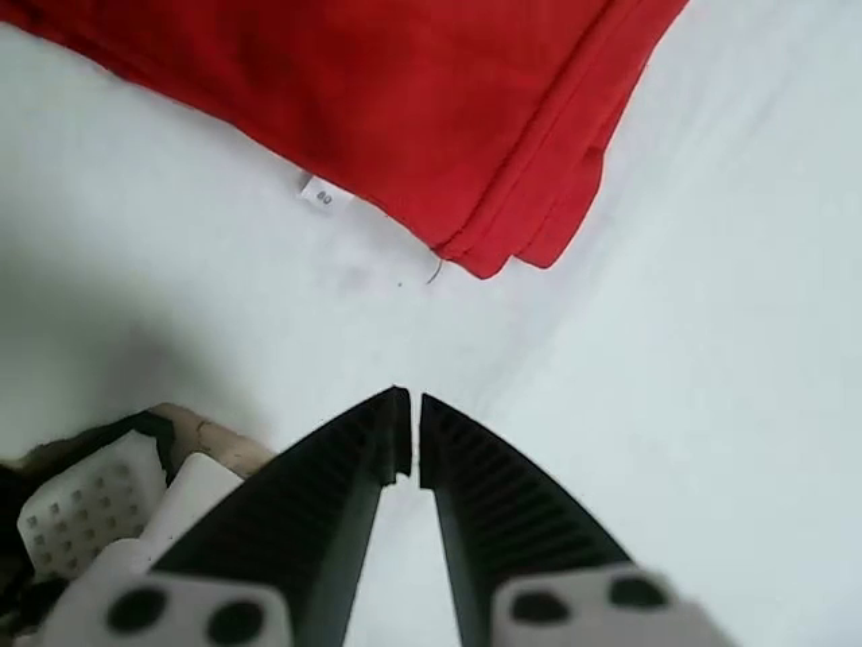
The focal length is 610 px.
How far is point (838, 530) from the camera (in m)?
0.26
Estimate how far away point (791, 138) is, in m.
0.20
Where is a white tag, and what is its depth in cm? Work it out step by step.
Pixel: (330, 198)
Edge pixels: (305, 186), (345, 206)
Size in pixels = √((345 - 305)² + (206 - 186)²) = 45 px
Real size ≈ 1.4 cm
Depth = focal length · real size / size in pixels = 610 · 1.4 / 45 = 19.0 cm
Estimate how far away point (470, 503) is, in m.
0.10
